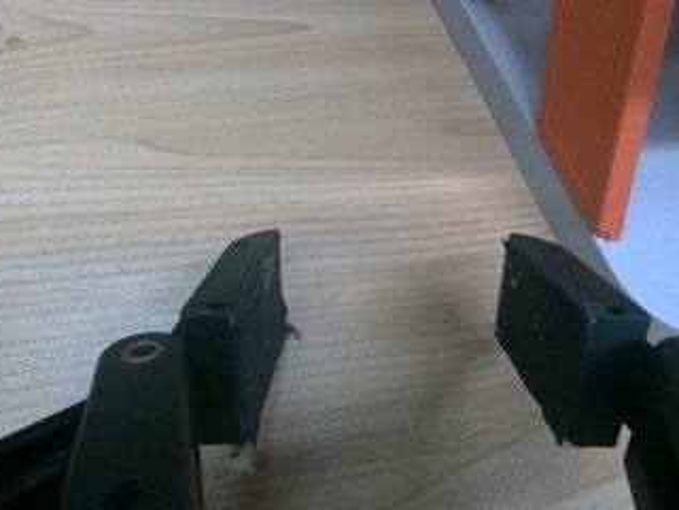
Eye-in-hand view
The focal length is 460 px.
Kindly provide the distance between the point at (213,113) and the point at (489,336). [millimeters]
100 millimeters.

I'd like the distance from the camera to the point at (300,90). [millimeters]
147 millimeters.

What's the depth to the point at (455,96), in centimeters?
15 centimeters.

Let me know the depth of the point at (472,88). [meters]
0.16 meters.

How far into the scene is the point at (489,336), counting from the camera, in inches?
4 inches.

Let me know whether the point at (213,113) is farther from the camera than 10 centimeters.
Yes.

